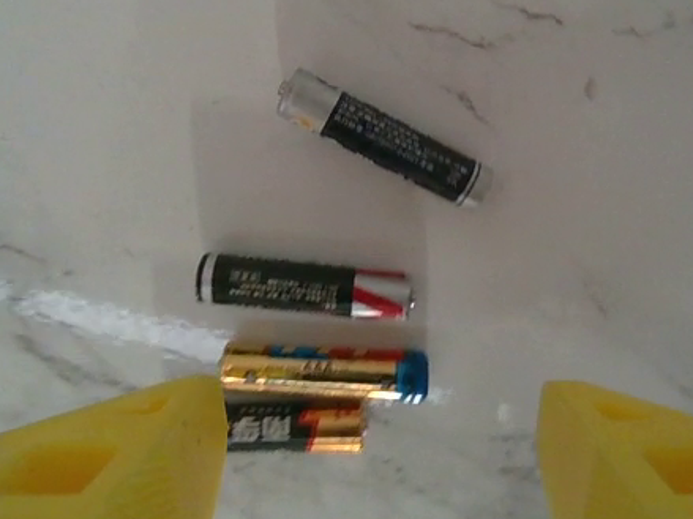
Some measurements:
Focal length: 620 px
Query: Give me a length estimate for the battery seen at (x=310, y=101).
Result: 4.4 cm
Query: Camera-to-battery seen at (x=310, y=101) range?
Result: 11.4 cm
